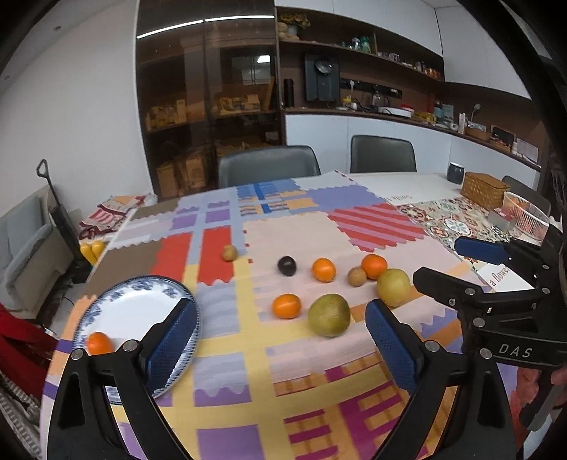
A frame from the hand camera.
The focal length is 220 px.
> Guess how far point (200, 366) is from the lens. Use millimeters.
I'd estimate 201 millimeters.
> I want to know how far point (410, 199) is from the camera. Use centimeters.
56.8 centimeters or so.
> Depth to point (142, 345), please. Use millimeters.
Roughly 67 millimeters.
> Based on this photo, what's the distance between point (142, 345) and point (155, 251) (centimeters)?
Straight line: 38.3 centimeters.
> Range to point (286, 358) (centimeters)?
Around 21.2 centimeters.
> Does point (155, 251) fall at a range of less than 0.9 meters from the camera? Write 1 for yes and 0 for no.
1
